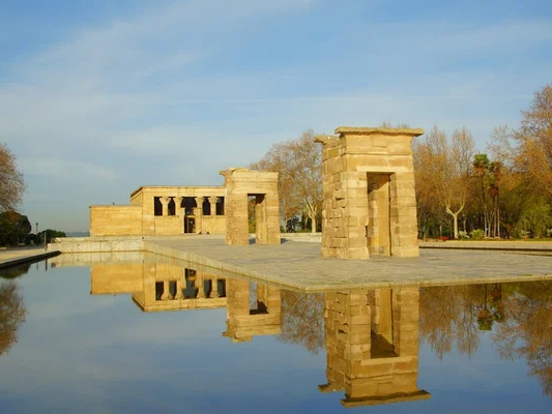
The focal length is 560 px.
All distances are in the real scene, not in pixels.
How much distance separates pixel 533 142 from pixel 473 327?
3118 cm

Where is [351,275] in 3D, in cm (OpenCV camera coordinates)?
(152, 138, 1123)

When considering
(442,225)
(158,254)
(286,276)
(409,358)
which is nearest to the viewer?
(409,358)

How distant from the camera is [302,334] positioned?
6580 millimetres

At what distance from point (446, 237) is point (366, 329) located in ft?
117

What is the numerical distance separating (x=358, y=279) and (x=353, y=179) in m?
5.98

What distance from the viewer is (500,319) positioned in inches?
277

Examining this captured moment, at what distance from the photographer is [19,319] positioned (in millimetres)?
8513

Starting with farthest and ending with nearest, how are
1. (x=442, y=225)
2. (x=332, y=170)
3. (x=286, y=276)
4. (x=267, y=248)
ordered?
(x=442, y=225) → (x=267, y=248) → (x=332, y=170) → (x=286, y=276)

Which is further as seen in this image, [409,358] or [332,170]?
[332,170]

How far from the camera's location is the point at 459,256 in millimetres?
17745

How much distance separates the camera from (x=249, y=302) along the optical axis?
933cm

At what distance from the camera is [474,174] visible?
40955 mm

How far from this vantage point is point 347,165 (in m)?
16.1

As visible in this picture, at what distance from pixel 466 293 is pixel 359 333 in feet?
12.5

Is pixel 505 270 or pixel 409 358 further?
pixel 505 270

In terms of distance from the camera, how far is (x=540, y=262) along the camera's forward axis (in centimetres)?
1459

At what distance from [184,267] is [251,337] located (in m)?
12.6

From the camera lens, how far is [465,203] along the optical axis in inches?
1723

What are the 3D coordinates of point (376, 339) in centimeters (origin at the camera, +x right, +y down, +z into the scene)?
(108, 143, 602)

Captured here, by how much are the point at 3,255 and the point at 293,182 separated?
25.8 meters

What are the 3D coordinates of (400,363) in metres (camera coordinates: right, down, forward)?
(1.13, 1.42, 5.07)

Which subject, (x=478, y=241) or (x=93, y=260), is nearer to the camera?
(x=93, y=260)
